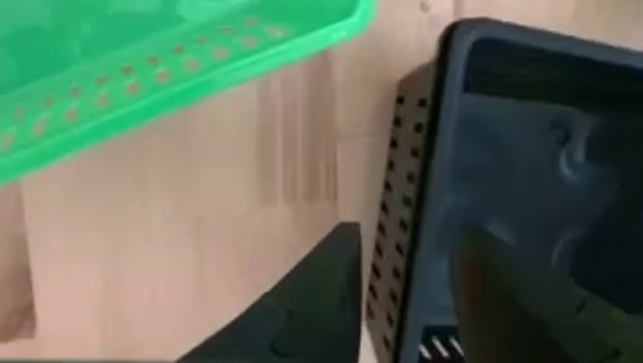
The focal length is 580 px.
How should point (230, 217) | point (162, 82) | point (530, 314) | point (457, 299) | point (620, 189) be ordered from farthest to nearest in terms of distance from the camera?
point (620, 189)
point (230, 217)
point (162, 82)
point (457, 299)
point (530, 314)

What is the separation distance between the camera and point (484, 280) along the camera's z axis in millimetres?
85

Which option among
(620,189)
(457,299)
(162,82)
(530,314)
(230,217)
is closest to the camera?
(530,314)

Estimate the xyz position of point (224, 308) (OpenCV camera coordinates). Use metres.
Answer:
(-0.029, 0.039, 0.181)

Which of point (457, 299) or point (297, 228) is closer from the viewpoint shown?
point (457, 299)

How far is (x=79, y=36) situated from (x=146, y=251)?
2.47 inches

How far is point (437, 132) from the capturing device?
0.407ft

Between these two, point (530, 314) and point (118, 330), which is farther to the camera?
point (118, 330)

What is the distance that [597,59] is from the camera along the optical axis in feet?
0.43

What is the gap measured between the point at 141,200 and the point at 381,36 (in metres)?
0.09

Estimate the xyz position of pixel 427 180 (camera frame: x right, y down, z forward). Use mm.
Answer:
(23, 0, 127)

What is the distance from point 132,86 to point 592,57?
0.10 m

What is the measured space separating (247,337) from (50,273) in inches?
4.76

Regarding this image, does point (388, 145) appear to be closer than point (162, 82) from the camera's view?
No

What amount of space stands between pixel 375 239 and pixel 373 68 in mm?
54

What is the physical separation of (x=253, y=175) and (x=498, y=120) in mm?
82

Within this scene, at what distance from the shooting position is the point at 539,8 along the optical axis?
0.633 feet

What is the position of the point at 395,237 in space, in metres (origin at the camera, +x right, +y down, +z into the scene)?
(0.019, 0.014, 0.148)

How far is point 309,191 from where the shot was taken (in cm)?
18.2

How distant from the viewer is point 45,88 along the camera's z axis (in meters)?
0.15

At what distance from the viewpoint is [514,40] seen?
12.1 centimetres

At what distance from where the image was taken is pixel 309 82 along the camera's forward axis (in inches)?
6.88

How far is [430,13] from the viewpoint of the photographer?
7.16 inches
